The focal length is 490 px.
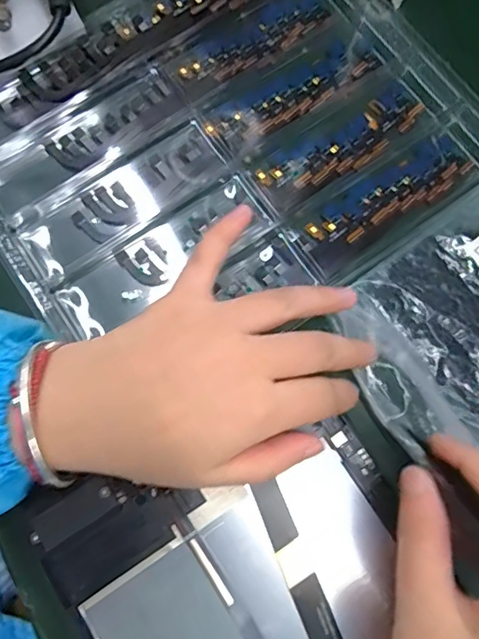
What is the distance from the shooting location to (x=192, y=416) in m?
0.19

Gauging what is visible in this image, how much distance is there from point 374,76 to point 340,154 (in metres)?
0.06

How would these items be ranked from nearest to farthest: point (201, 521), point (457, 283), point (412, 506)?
1. point (412, 506)
2. point (201, 521)
3. point (457, 283)

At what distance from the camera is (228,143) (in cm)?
28.7

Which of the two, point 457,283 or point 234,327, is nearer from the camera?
point 234,327

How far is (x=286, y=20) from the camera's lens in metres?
0.31

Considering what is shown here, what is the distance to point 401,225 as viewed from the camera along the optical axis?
29.0 cm

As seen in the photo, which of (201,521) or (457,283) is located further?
(457,283)

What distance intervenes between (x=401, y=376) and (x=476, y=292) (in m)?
0.06

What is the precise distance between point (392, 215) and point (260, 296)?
0.12 m

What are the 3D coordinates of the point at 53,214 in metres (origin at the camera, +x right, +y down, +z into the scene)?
(-0.107, -0.061, 0.272)

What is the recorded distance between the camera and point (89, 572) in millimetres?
211

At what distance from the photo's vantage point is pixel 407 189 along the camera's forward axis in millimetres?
295

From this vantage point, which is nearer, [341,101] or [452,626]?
[452,626]

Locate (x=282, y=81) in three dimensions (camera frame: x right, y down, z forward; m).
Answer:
(0.025, -0.145, 0.301)

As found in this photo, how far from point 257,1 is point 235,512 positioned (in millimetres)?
296

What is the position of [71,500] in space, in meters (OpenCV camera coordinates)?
(-0.076, 0.081, 0.216)

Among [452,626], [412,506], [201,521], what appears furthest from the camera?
[201,521]

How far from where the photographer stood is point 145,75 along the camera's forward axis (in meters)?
0.28

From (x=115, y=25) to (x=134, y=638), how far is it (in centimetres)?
32.7

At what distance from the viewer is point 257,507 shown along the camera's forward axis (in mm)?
227

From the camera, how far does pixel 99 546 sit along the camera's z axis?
0.21m
